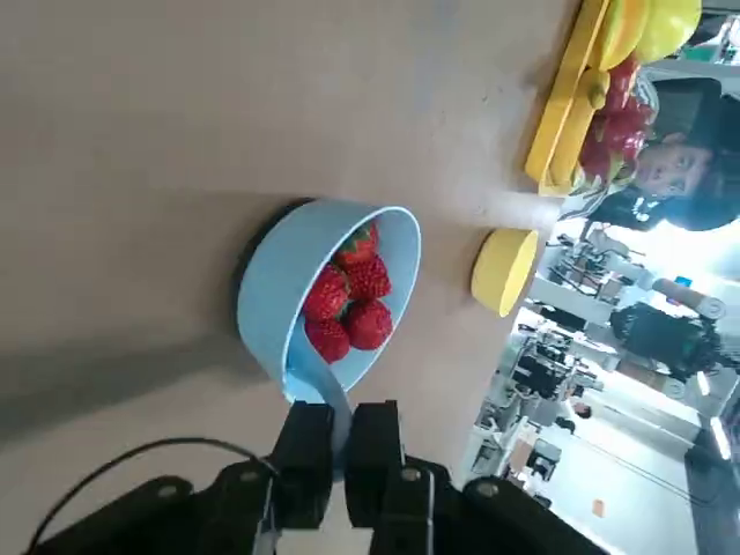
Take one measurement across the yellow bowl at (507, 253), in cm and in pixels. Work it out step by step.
Physical size ≈ 10.3 cm
Edges: (486, 307), (517, 229)
Size in the image = √((517 - 486)² + (307 - 229)²) = 84 px
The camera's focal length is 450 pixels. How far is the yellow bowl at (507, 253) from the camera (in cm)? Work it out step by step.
Distance = focal length · physical size / size in the image = 450 · 10.3 / 84 = 55.2 cm
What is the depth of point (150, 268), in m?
0.180
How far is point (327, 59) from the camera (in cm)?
21.8
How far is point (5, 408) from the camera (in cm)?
15.4
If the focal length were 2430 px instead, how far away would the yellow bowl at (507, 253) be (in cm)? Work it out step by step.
Distance = focal length · physical size / size in the image = 2430 · 10.3 / 84 = 298.0 cm
